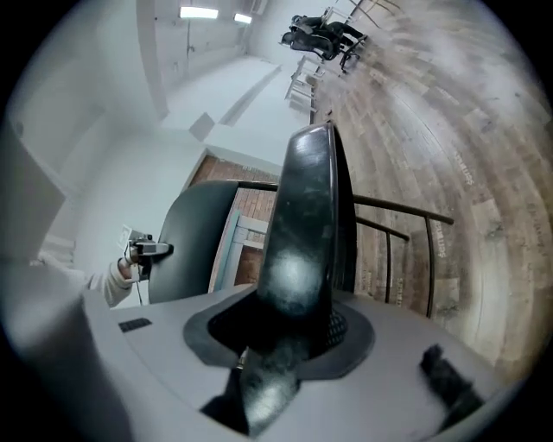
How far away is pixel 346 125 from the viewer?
1.154 metres

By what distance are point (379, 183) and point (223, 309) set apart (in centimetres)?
95.6

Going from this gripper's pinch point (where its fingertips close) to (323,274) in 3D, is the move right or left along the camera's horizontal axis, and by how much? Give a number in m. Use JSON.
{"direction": "right", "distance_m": 0.031}

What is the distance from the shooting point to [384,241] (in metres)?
0.587

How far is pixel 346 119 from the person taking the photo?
1.187 metres

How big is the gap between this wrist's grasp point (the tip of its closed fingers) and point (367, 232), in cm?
81.8

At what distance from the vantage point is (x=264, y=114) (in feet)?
6.630

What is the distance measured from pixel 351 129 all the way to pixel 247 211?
4.680ft

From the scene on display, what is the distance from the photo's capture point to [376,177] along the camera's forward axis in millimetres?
721

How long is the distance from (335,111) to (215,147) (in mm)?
1738

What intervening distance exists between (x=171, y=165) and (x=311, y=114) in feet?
9.935

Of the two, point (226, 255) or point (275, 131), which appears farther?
point (275, 131)

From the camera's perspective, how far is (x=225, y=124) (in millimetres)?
1662

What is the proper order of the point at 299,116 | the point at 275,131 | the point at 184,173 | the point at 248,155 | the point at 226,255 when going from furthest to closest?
the point at 299,116
the point at 275,131
the point at 248,155
the point at 184,173
the point at 226,255

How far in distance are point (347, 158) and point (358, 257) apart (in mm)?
894

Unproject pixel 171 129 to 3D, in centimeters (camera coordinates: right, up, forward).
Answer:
(-124.4, 105.5, 106.1)

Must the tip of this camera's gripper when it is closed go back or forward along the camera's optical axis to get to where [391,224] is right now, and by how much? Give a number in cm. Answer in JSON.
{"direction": "forward", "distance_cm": 45.6}

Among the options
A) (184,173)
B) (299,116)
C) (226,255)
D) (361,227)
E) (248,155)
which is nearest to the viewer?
(226,255)

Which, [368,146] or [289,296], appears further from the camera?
[368,146]

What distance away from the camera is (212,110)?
1509mm

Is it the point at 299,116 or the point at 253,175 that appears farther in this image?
the point at 299,116

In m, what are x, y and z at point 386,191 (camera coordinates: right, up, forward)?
(0.633, 0.176, 0.630)

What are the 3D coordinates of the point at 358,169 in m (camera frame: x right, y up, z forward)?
(0.629, 0.410, 0.907)

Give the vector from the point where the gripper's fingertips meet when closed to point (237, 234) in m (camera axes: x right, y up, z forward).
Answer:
(-0.178, -0.006, 0.449)

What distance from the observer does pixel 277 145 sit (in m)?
1.563

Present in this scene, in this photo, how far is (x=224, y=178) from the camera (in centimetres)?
145.3

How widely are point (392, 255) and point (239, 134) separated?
6.276ft
